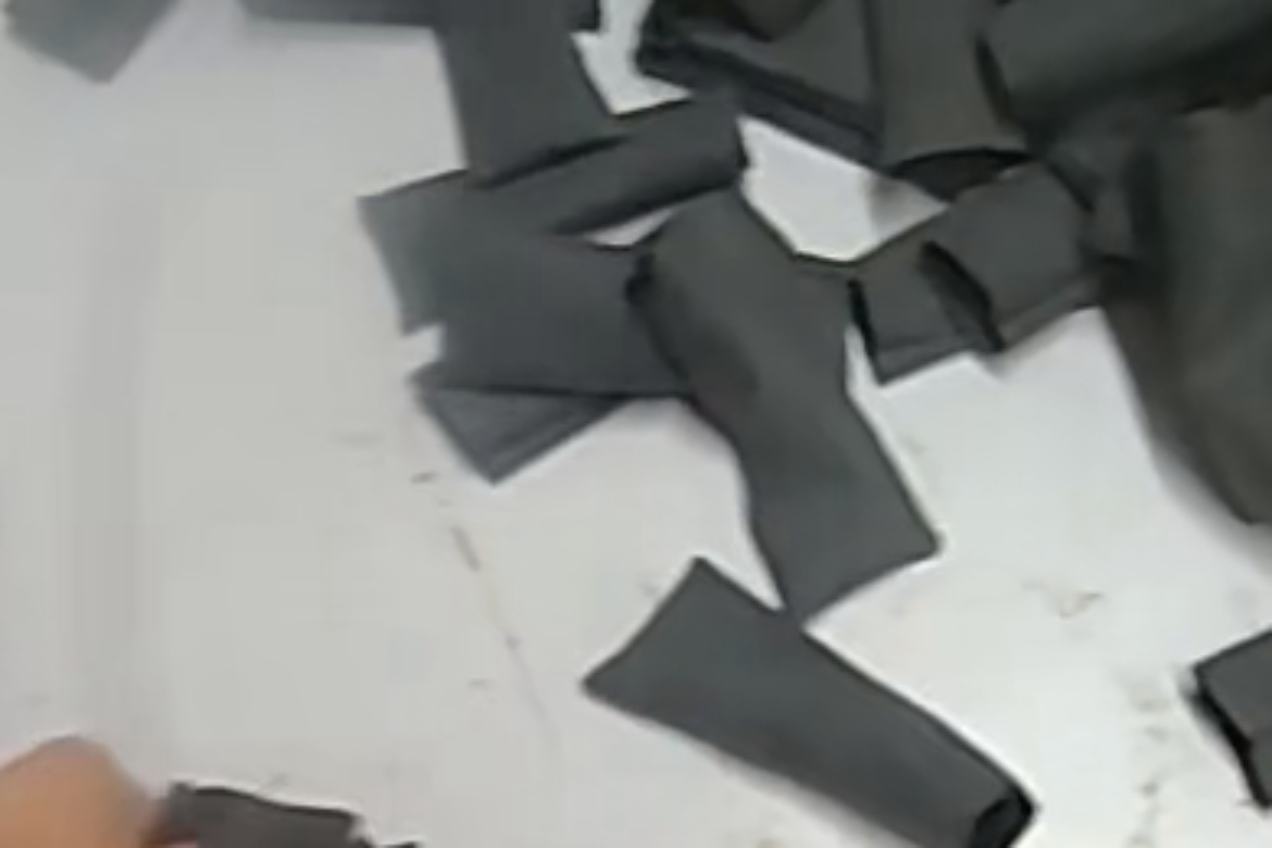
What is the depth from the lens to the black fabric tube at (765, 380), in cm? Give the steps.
Edge pixels: (689, 205), (877, 582)
Actual size across the view ≈ 10.7 cm
Size in the image = √((877 − 689)² + (582 − 205)²) = 421 px
Focal length ≈ 1980 px
Depth = focal length × actual size ÷ size in the image = 1980 × 10.7 ÷ 421 = 50.3 cm
